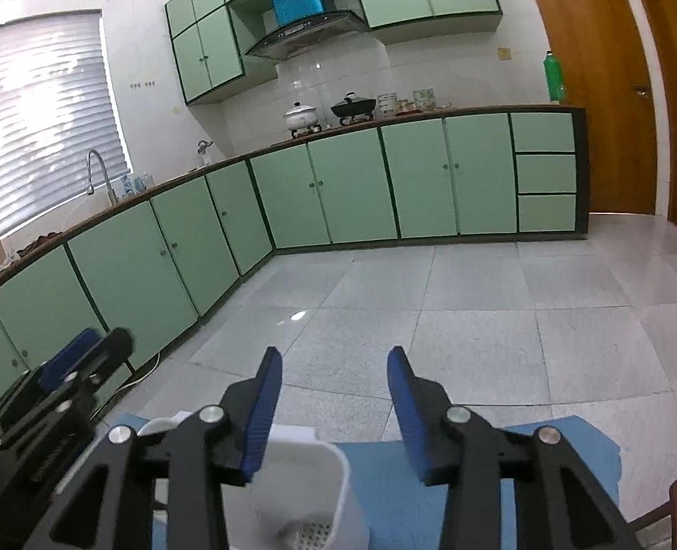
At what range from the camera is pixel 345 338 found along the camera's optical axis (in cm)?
124.5

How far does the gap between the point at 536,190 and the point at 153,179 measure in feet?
7.868

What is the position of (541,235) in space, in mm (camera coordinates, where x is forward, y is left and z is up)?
(1522, -1168, 233)

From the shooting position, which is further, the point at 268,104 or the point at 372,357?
the point at 268,104

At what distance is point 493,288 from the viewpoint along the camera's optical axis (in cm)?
128.3

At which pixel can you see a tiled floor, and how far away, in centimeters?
(487,313), 115.1 centimeters

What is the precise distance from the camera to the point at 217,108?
2.336 meters

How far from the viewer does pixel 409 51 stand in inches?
66.82

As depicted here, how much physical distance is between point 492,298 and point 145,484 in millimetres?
1366

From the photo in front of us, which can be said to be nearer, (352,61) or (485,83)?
(485,83)

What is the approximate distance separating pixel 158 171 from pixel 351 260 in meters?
1.494

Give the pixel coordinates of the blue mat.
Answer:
(583,449)

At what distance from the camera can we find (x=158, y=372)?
1266 mm

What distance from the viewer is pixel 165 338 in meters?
1.365

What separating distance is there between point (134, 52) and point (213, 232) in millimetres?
1601

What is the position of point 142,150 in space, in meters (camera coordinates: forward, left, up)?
(1.728, 1.342, 0.858)

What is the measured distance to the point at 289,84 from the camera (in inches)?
82.85

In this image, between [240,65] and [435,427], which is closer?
[435,427]

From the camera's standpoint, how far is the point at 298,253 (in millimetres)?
2217
